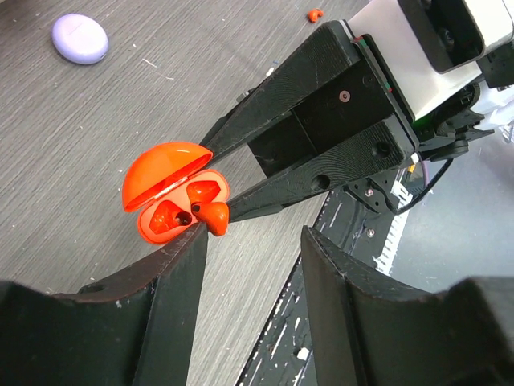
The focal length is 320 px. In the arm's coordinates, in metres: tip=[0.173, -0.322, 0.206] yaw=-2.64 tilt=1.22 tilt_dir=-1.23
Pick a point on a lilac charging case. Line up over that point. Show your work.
Lilac charging case: at (79, 38)
Going straight down, the gripper lands at: (178, 261)
Gap right in the picture ≈ -0.119 m
Gap up in the picture ≈ 0.202 m
Picture right, in the arm's axes = (cos(yaw), sin(yaw)) = (cos(-2.64), sin(-2.64)) = (-0.877, -0.481)
Picture up, in the arm's axes = (-sin(yaw), cos(yaw)) = (0.481, -0.877)
Move = gap right · picture right + gap up · picture up = -0.119 · (-0.877, -0.481) + 0.202 · (0.481, -0.877) = (0.202, -0.120) m
Target = tip + move = (0.173, -0.322) + (0.202, -0.120) = (0.375, -0.442) m
Distance to move = √(0.202² + (-0.120)²) = 0.235 m
Lined up before moving (within 0.02 m)? 0.235 ≥ 0.02, so no
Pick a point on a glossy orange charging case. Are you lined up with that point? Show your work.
Glossy orange charging case: at (159, 177)
Going straight down, the gripper lands at: (178, 261)
Gap right in the picture ≈ -0.045 m
Gap up in the picture ≈ 0.018 m
Picture right, in the arm's axes = (cos(yaw), sin(yaw)) = (cos(-2.64), sin(-2.64)) = (-0.877, -0.481)
Picture up, in the arm's axes = (-sin(yaw), cos(yaw)) = (0.481, -0.877)
Move = gap right · picture right + gap up · picture up = -0.045 · (-0.877, -0.481) + 0.018 · (0.481, -0.877) = (0.048, 0.006) m
Target = tip + move = (0.173, -0.322) + (0.048, 0.006) = (0.221, -0.316) m
Distance to move = √(0.048² + 0.006²) = 0.048 m
Lined up (within 0.02 m)? 0.048 ≥ 0.02, so no
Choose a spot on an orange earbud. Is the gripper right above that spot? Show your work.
Orange earbud: at (213, 213)
Going straight down, the gripper lands at: (178, 261)
Gap right in the picture ≈ -0.018 m, after correcting for the viewing angle (in raw pixels, the point is right of the landing spot)
Gap up in the picture ≈ 0.007 m
Picture right, in the arm's axes = (cos(yaw), sin(yaw)) = (cos(-2.64), sin(-2.64)) = (-0.877, -0.481)
Picture up, in the arm's axes = (-sin(yaw), cos(yaw)) = (0.481, -0.877)
Move = gap right · picture right + gap up · picture up = -0.018 · (-0.877, -0.481) + 0.007 · (0.481, -0.877) = (0.019, 0.003) m
Target = tip + move = (0.173, -0.322) + (0.019, 0.003) = (0.192, -0.319) m
Distance to move = √(0.019² + 0.003²) = 0.019 m
Lined up (within 0.02 m)? 0.019 < 0.02, so yes
